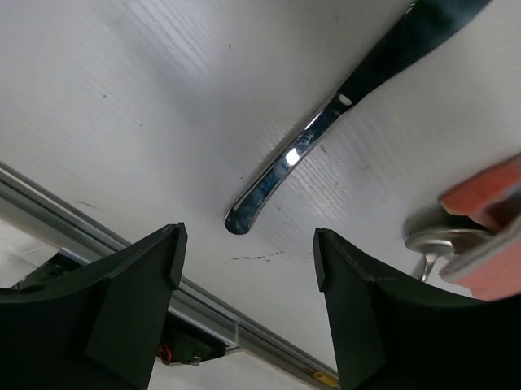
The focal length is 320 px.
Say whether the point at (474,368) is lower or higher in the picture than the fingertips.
lower
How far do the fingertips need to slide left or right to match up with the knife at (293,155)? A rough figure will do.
right: 2 centimetres
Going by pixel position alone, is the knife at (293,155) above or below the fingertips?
above
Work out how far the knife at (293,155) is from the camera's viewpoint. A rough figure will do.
17 centimetres
